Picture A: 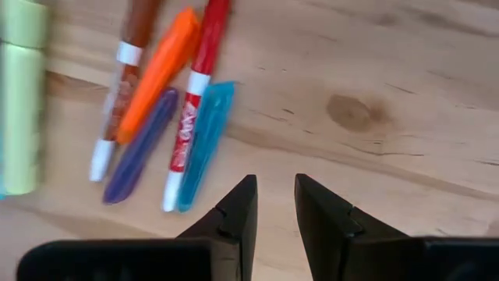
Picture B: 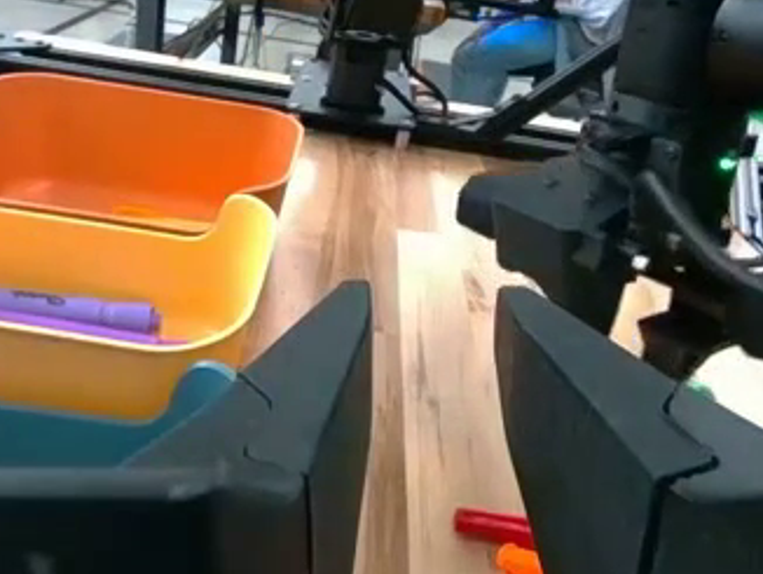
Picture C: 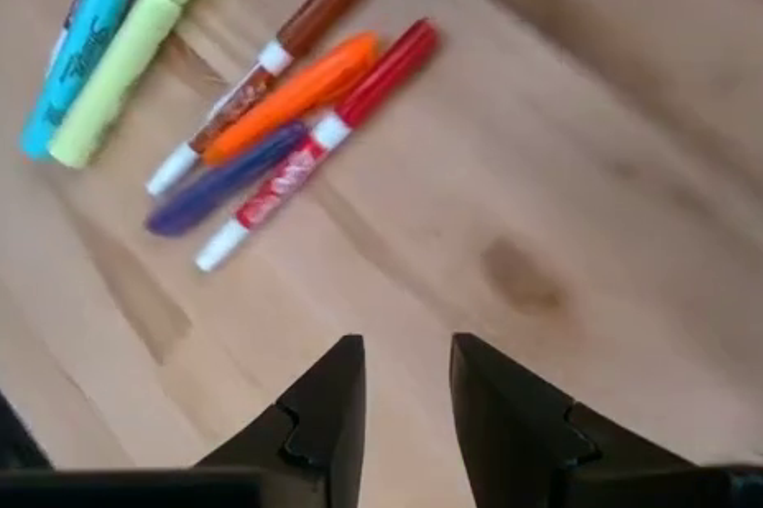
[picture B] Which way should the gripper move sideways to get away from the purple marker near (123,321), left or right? right
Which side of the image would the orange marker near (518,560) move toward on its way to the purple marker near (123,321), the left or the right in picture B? left
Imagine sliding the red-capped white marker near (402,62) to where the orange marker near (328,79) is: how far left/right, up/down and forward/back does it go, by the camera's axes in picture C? 2.7 cm to the left, then 0.3 cm down, then 1.0 cm forward
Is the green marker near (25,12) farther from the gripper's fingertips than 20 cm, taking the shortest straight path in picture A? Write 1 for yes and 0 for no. 0
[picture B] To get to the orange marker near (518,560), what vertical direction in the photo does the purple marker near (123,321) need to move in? down
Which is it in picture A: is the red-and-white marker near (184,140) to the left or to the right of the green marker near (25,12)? right
